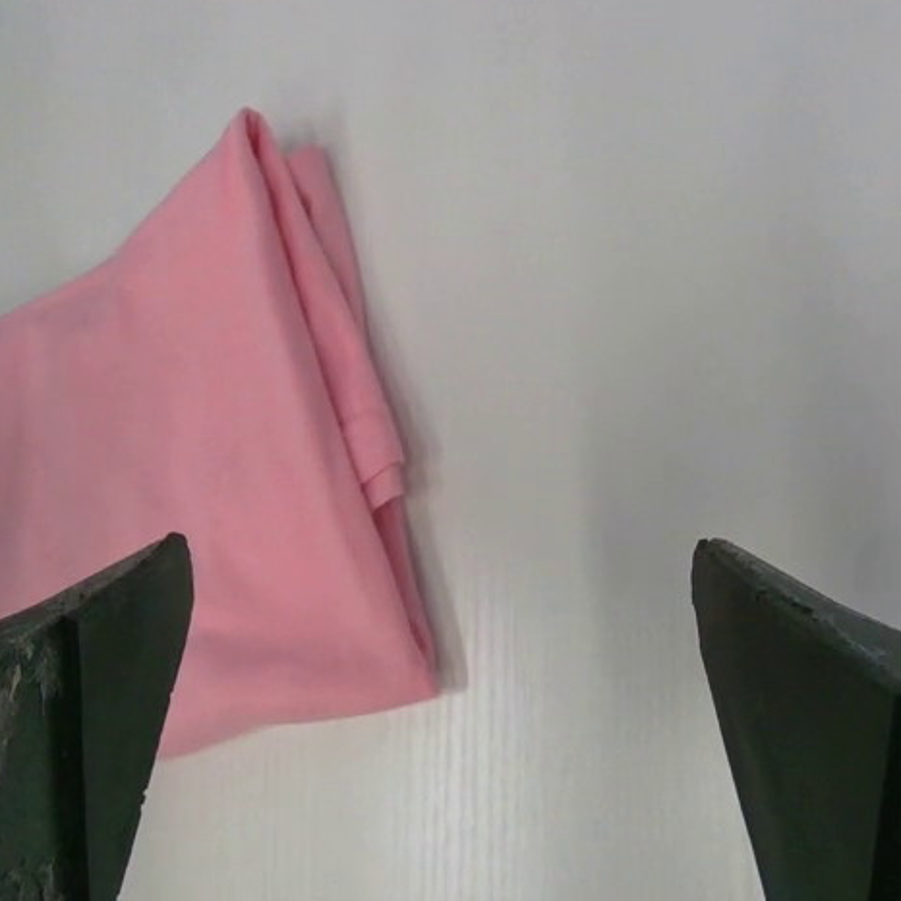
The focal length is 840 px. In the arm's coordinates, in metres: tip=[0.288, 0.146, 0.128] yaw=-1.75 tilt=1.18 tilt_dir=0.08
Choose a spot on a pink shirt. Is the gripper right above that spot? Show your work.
Pink shirt: pixel (182, 476)
Going straight down, the gripper lands at: (650, 590)
Error right in the picture ≈ -0.187 m
Error up in the picture ≈ 0.050 m
Picture right, in the arm's axes = (cos(yaw), sin(yaw)) = (cos(-1.75), sin(-1.75)) = (-0.178, -0.984)
Picture up, in the arm's axes = (-sin(yaw), cos(yaw)) = (0.984, -0.178)
Move = error right · picture right + error up · picture up = -0.187 · (-0.178, -0.984) + 0.050 · (0.984, -0.178) = (0.082, 0.175) m
New position = tip + move = (0.288, 0.146) + (0.082, 0.175) = (0.370, 0.321) m
Distance to move = √(0.082² + 0.175²) = 0.193 m
Lined up (within 0.02 m)? 0.193 ≥ 0.02, so no
